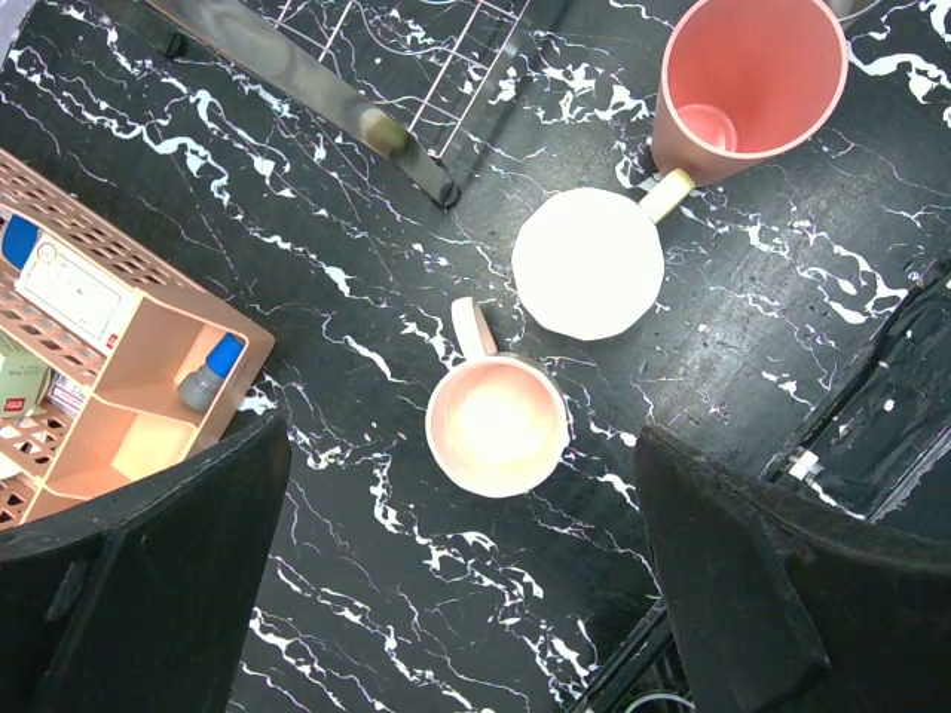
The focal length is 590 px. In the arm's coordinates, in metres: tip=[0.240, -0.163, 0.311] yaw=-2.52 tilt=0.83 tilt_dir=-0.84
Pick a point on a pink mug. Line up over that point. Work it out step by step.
Pink mug: at (498, 428)
Going straight down, the gripper lands at: (513, 368)
Gap right in the image ≈ -0.012 m
Gap up in the image ≈ -0.047 m
Image right, in the arm's axes = (cos(yaw), sin(yaw)) = (cos(-2.52), sin(-2.52)) = (-0.813, -0.582)
Image up, in the arm's axes = (-sin(yaw), cos(yaw)) = (0.582, -0.813)
Move = gap right * image right + gap up * image up = -0.012 * (-0.813, -0.582) + (-0.047) * (0.582, -0.813) = (-0.018, 0.045) m
Goal = tip + move = (0.240, -0.163) + (-0.018, 0.045) = (0.222, -0.118) m
Distance to move = sqrt((-0.018)^2 + 0.045^2) = 0.048 m
Lined up to begin with (within 0.02 m)? 0.048 >= 0.02, so no
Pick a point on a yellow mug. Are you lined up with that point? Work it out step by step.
Yellow mug: at (590, 263)
Going straight down, the gripper lands at: (513, 368)
Gap right in the image ≈ 0.047 m
Gap up in the image ≈ 0.064 m
Image right, in the arm's axes = (cos(yaw), sin(yaw)) = (cos(-2.52), sin(-2.52)) = (-0.813, -0.582)
Image up, in the arm's axes = (-sin(yaw), cos(yaw)) = (0.582, -0.813)
Move = gap right * image right + gap up * image up = 0.047 * (-0.813, -0.582) + 0.064 * (0.582, -0.813) = (-0.001, -0.079) m
Goal = tip + move = (0.240, -0.163) + (-0.001, -0.079) = (0.239, -0.242) m
Distance to move = sqrt((-0.001)^2 + (-0.079)^2) = 0.079 m
Lined up (within 0.02 m)? 0.079 >= 0.02, so no
